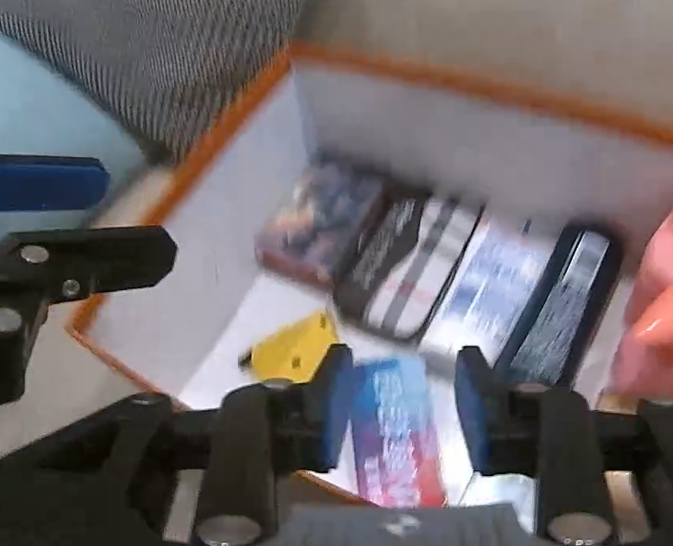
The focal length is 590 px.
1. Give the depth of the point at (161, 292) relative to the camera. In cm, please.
31.8
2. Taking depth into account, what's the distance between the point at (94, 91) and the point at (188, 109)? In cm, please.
10.3
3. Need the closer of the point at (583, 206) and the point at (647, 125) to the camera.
point at (647, 125)
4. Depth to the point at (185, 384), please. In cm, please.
36.0
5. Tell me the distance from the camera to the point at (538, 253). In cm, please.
34.5
